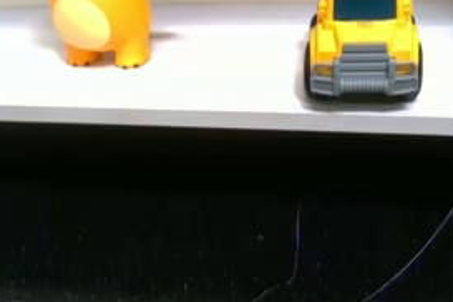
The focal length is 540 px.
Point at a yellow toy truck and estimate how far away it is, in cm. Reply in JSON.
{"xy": [364, 60], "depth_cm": 26.8}
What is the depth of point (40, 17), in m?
0.480
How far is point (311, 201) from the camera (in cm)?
37.9
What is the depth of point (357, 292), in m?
0.304
